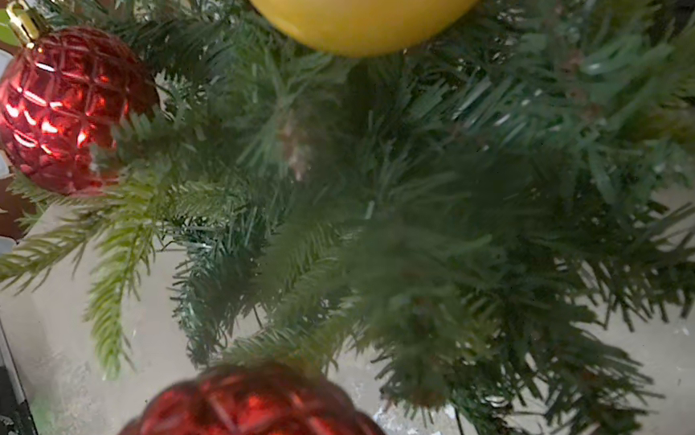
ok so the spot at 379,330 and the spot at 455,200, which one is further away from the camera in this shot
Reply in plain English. Farther: the spot at 455,200
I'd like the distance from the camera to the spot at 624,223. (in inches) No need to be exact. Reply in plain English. Looks like 7 in.
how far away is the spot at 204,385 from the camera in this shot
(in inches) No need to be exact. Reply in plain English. 3 in from the camera.
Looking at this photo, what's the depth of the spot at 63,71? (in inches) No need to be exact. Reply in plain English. Estimated at 6 in.
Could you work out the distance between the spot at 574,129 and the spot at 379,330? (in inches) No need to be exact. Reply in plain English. About 3 in, straight-line.
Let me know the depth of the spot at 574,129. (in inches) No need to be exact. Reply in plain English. I'd estimate 7 in.
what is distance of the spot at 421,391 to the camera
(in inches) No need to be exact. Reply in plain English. 4 in from the camera.
